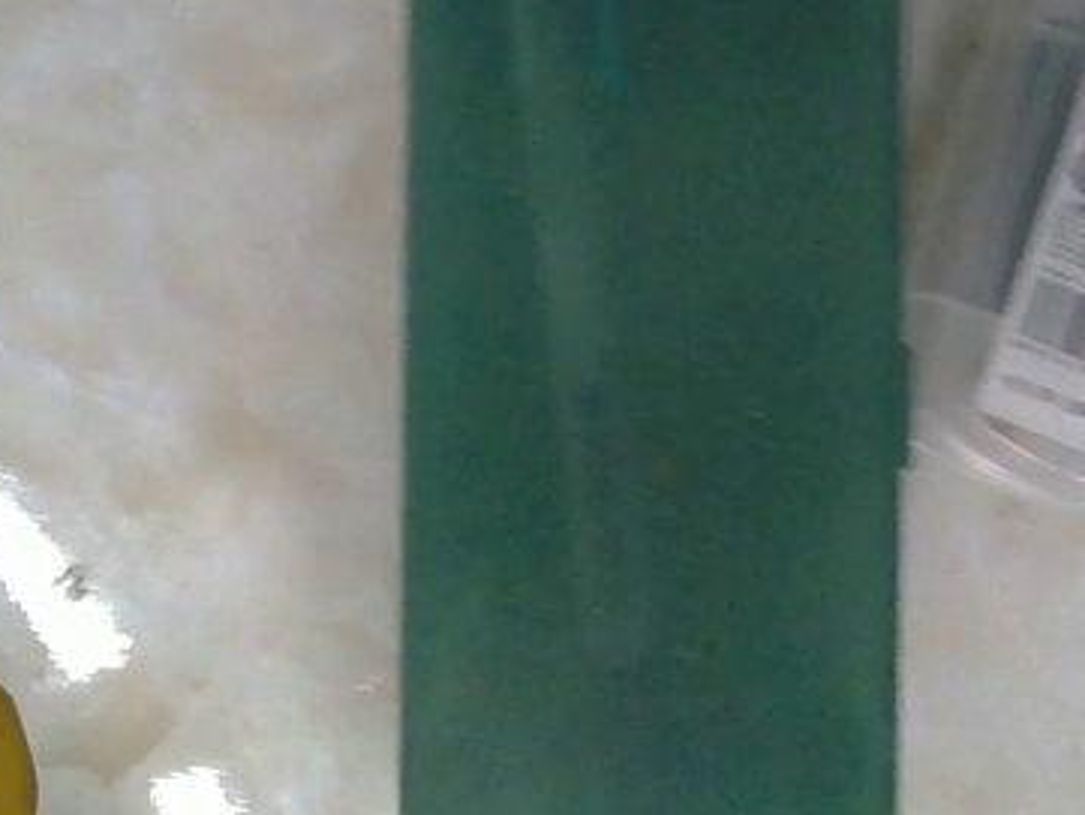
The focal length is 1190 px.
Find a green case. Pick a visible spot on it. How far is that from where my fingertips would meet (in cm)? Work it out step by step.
Where the fingertips would meet: pixel (618, 754), depth ≈ 9.4 cm
Green case: pixel (653, 374), depth ≈ 16.0 cm
Forward = object depth − fingertip depth = 16.0 − 9.4 = 6.6 cm
Right of the fingertips ≈ 0.5 cm
Down from the fingertips ≈ -2.7 cm
Straight-line distance = √(forward² + right² + down²) = √(6.6² + 0.5² + (-2.7)²) = 7.1 cm
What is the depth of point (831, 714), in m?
0.164
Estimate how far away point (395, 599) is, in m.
0.181
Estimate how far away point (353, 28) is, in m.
0.182
